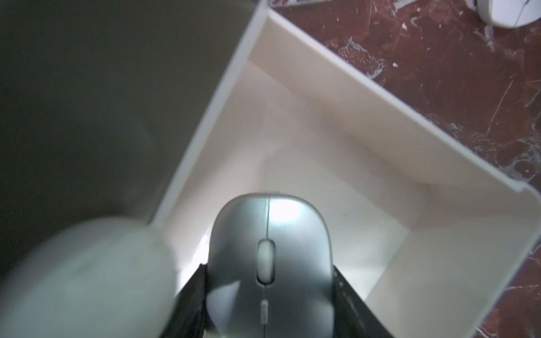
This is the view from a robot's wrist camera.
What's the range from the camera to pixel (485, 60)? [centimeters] approximately 20.1 cm
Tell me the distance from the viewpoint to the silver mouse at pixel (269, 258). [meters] approximately 0.069 m
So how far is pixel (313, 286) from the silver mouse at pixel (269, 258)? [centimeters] approximately 1.8 cm
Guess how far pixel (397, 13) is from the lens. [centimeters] approximately 20.7 cm
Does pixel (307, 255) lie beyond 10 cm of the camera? no
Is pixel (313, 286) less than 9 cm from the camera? yes
